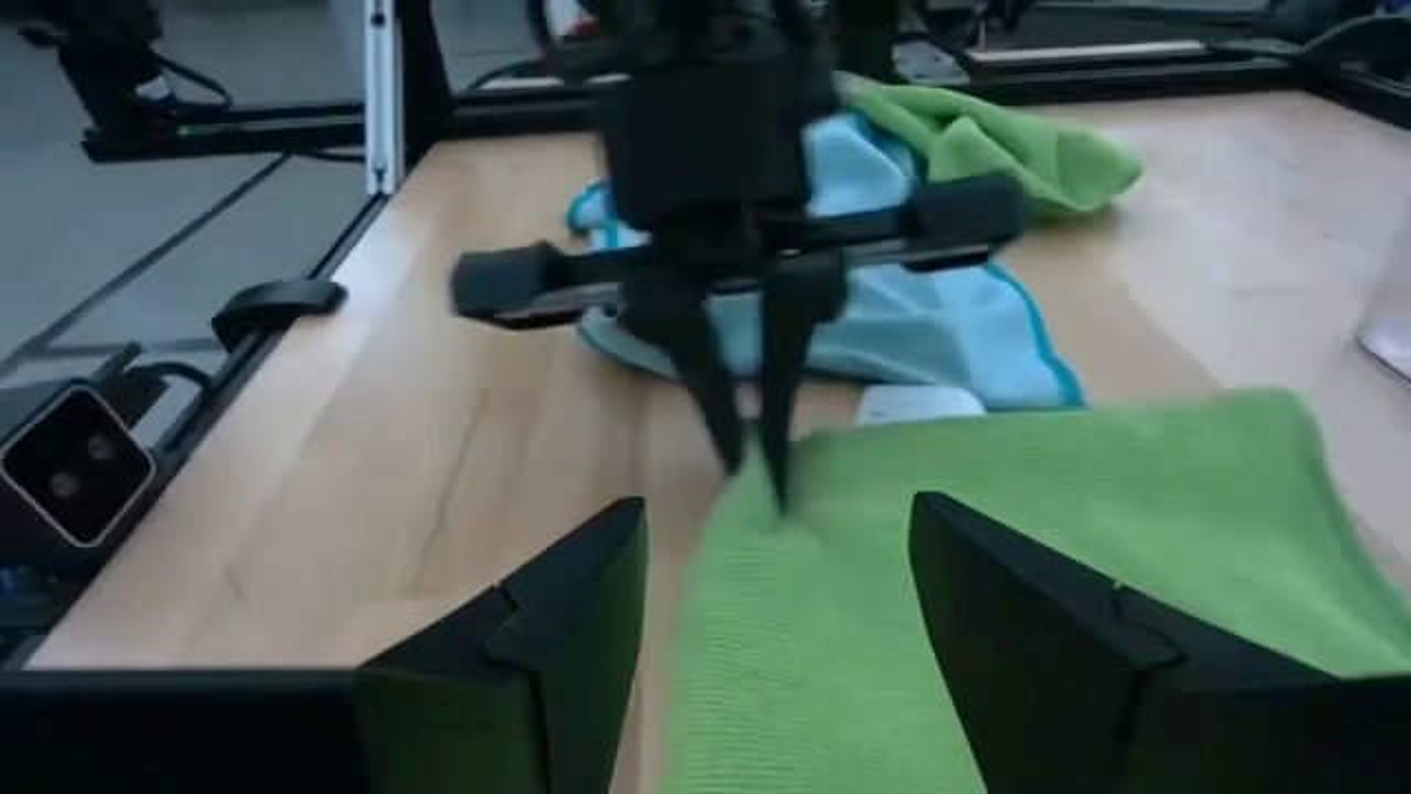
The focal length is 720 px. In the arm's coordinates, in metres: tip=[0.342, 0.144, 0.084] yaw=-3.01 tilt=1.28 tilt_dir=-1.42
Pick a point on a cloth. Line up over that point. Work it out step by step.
Cloth: pixel (1081, 490)
Spot straight below the gripper: below the picture
Offset right in the picture ≈ 0.110 m
Offset up in the picture ≈ 0.100 m
Picture right, in the arm's axes = (cos(yaw), sin(yaw)) = (cos(-3.01), sin(-3.01)) = (-0.991, -0.131)
Picture up, in the arm's axes = (-sin(yaw), cos(yaw)) = (0.131, -0.991)
Move = offset right × picture right + offset up × picture up = 0.110 × (-0.991, -0.131) + 0.100 × (0.131, -0.991) = (-0.096, -0.114) m
Goal = tip + move = (0.342, 0.144) + (-0.096, -0.114) = (0.246, 0.030) m
Length of the move = √((-0.096)² + (-0.114)²) = 0.149 m
Lined up before moving (within 0.02 m)? 0.149 ≥ 0.02, so no
